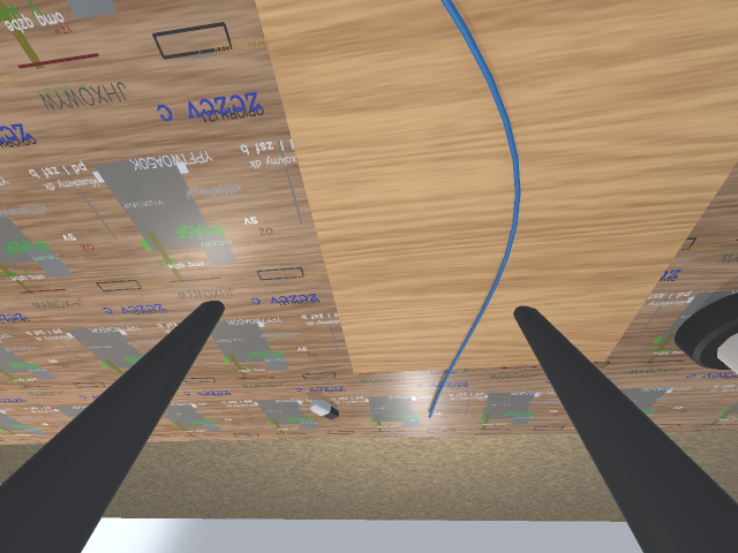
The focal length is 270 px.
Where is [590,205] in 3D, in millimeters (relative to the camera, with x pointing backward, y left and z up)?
(-186, -154, 49)

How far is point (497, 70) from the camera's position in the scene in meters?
0.143

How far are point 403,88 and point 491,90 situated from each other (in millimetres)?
48

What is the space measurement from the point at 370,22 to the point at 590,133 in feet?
0.459

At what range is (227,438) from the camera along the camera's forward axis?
435 mm

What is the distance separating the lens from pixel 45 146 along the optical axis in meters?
0.174

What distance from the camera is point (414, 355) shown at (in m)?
0.290

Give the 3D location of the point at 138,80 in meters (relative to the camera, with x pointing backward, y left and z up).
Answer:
(-0.151, 0.130, 0.111)

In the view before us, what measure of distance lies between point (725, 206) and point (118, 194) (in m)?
0.428

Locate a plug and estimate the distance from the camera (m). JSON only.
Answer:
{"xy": [324, 409], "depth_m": 0.347}

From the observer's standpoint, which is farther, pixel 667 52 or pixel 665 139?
pixel 665 139

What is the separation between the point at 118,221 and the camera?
0.205m

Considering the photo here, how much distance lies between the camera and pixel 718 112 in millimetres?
151

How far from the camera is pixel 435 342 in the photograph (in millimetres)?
277

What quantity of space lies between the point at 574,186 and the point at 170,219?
0.948 ft

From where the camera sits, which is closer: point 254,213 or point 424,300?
point 254,213

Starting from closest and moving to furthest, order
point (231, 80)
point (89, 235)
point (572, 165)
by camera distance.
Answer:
point (231, 80), point (572, 165), point (89, 235)

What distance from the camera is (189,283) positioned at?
241 mm
